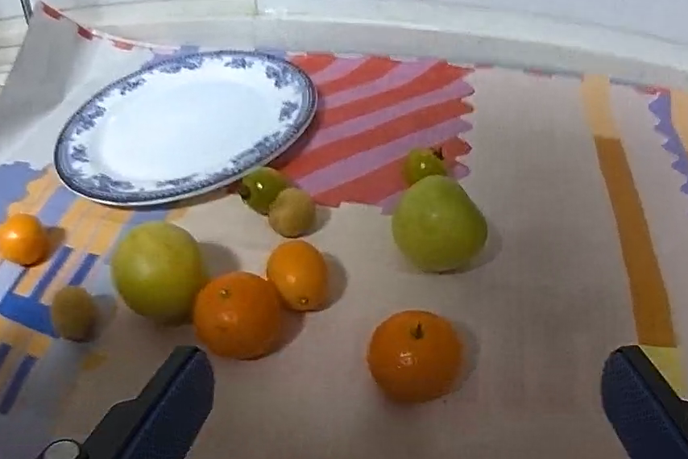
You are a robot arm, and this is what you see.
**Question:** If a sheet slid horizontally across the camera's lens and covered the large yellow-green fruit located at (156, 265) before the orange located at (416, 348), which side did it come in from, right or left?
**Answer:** Left.

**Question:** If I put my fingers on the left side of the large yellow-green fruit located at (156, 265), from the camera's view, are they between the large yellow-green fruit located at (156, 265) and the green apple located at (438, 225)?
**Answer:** No.

